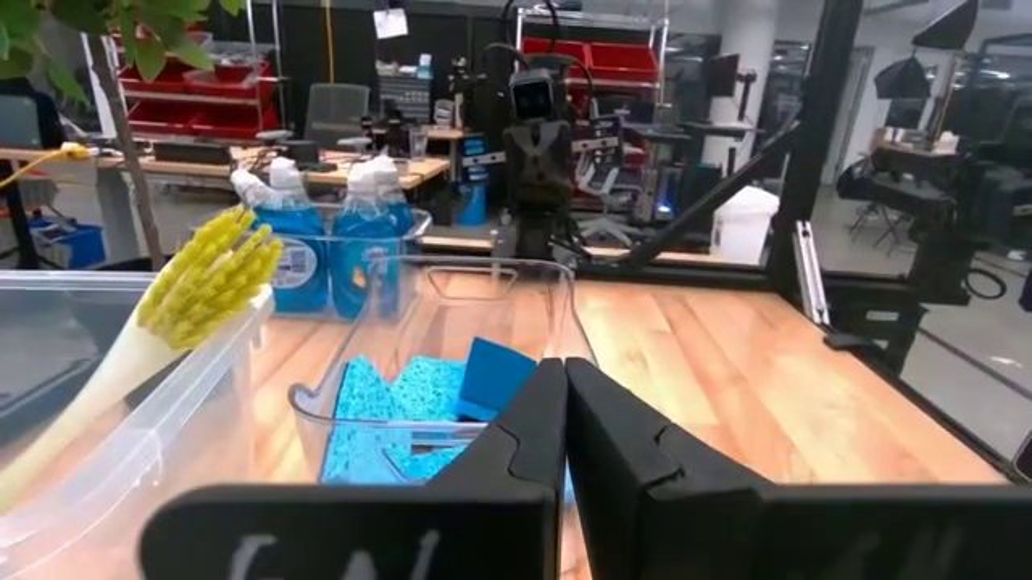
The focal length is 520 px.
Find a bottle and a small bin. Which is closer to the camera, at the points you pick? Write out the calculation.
Bottle: at (284, 210), depth ≈ 55.2 cm
Small bin: at (621, 62), depth ≈ 406.6 cm
Compare the depths: 55.2 < 406.6
Closer: bottle
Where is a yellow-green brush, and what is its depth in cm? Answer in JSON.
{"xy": [216, 276], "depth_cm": 21.8}
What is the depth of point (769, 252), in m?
0.764
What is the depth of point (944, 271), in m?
0.752
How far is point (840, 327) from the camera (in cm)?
76.4
